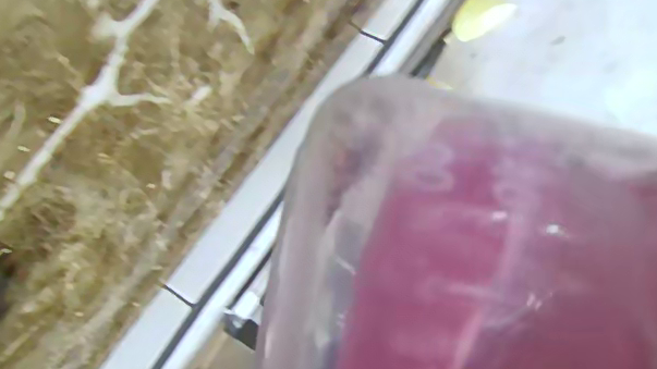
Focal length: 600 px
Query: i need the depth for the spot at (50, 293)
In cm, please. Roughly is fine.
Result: Maybe 31 centimeters.
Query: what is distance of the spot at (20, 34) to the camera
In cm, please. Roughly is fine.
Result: Close to 22 centimeters.
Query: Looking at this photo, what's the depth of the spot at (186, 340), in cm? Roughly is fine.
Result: About 41 centimeters from the camera.
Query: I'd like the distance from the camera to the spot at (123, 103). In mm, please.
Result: 280 millimeters or so.
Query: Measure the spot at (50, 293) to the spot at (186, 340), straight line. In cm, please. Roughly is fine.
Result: Just about 12 centimeters.
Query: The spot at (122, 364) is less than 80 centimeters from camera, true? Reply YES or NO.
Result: YES
